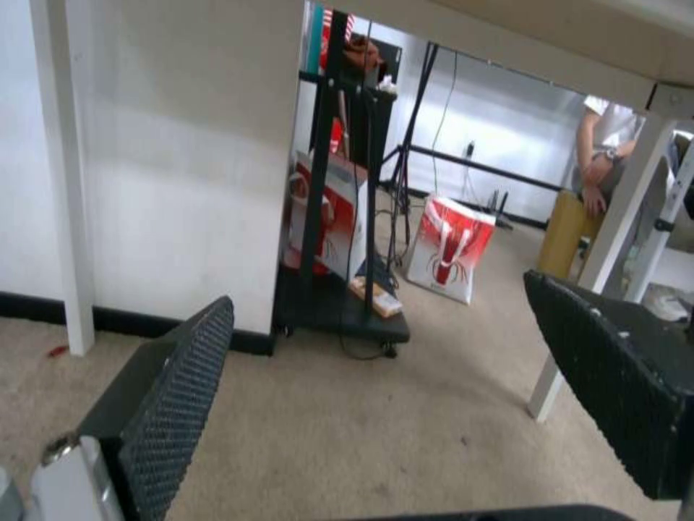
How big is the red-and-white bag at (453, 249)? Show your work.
True span ≈ 26.7 cm
Edges: (415, 237), (479, 258)
Apparent span = √((479 − 415)² + (258 − 237)²) = 67 px
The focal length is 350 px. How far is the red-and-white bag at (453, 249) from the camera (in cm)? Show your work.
Distance = focal length × true span ÷ apparent span = 350 × 26.7 ÷ 67 = 139.5 cm
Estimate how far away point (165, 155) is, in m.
0.750
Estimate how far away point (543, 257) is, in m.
2.069
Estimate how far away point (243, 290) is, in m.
0.872
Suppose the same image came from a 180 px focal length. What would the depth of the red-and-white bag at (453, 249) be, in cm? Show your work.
Distance = focal length × true span ÷ apparent span = 180 × 26.7 ÷ 67 = 71.7 cm
